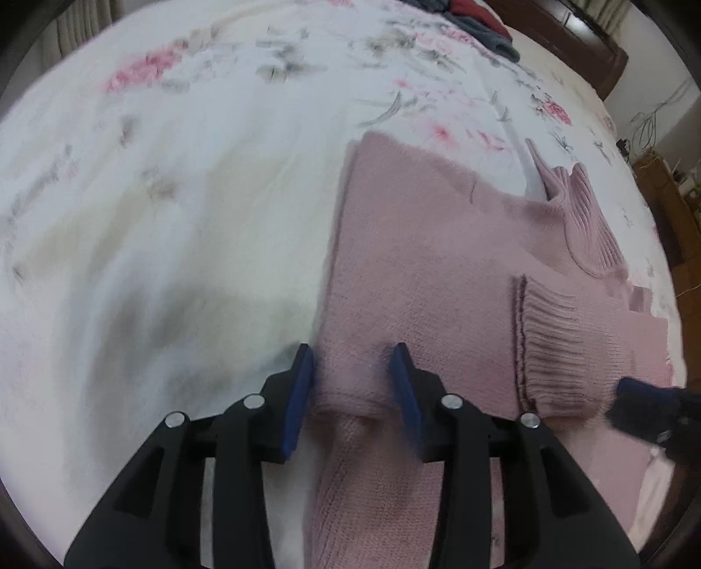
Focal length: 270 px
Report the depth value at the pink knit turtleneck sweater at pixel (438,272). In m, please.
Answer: 0.137 m
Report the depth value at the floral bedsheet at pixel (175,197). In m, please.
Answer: 0.107 m
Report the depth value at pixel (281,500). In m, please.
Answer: 0.081 m
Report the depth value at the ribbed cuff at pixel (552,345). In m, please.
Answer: 0.131 m
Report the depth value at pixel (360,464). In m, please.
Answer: 0.094 m
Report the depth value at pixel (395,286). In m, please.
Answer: 0.128 m
